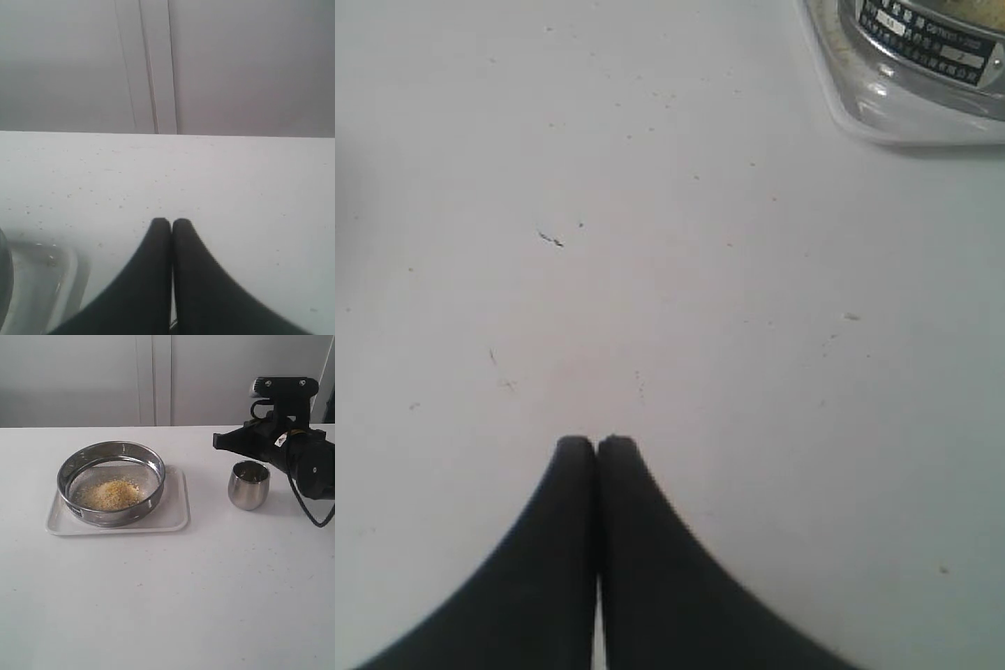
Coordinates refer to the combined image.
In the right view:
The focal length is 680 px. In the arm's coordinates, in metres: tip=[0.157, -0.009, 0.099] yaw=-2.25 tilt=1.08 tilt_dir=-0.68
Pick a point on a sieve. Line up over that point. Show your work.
Sieve: pixel (938, 43)
Where the gripper would land: (588, 656)
Offset right in the picture ≈ 0.176 m
Offset up in the picture ≈ 0.273 m
Picture right, in the arm's axes = (cos(yaw), sin(yaw)) = (cos(-2.25), sin(-2.25)) = (-0.628, -0.778)
Picture up, in the arm's axes = (-sin(yaw), cos(yaw)) = (0.778, -0.628)
Move = offset right × picture right + offset up × picture up = 0.176 × (-0.628, -0.778) + 0.273 × (0.778, -0.628) = (0.102, -0.308) m
Goal = tip + move = (0.157, -0.009) + (0.102, -0.308) = (0.259, -0.317) m
Distance to move = √(0.102² + (-0.308)²) = 0.324 m
Lined up already (within 0.02 m)? 0.324 ≥ 0.02, so no
